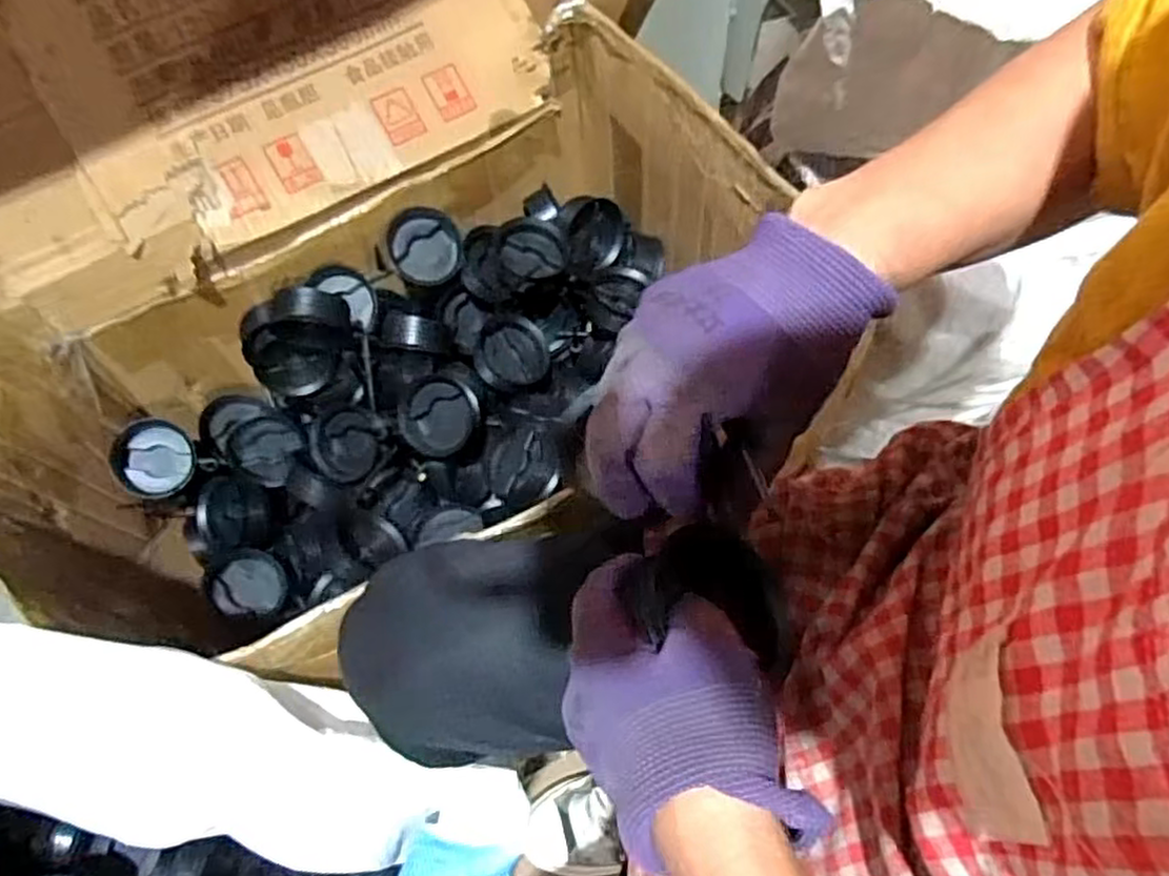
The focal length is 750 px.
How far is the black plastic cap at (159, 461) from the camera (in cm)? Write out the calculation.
Edges: (110, 460), (199, 460)
Real size ≈ 8.7 cm
Size in pixels = 199 - 110 = 89 px
Distance from the camera = focal length × real size / size in pixels = 750 × 8.7 / 89 = 73.3 cm
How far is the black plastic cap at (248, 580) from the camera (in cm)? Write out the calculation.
Edges: (206, 583), (289, 583)
Real size ≈ 8.1 cm
Size in pixels = 289 - 206 = 83 px
Distance from the camera = focal length × real size / size in pixels = 750 × 8.1 / 83 = 73.2 cm
